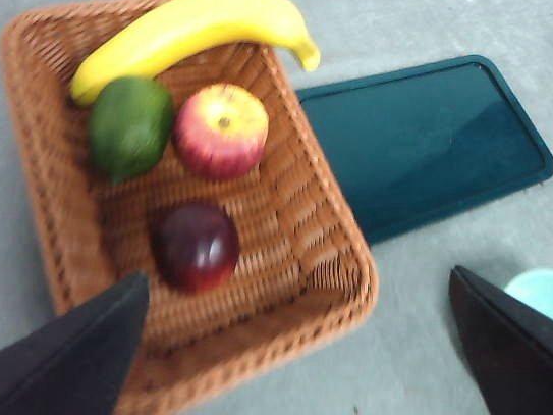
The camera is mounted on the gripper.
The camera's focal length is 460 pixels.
If the photo were cut along a vertical line running between the red-yellow apple seen at (220, 130) and the green fruit seen at (128, 125), which piece would hold the green fruit seen at (128, 125), the left or right one? Format: JSON Answer: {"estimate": "left"}
Suppose a robot must pull the green fruit seen at (128, 125), not push it, so it lines up with the image centre. Which side of the green fruit seen at (128, 125) should the gripper hold, right or left? Format: JSON Answer: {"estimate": "right"}
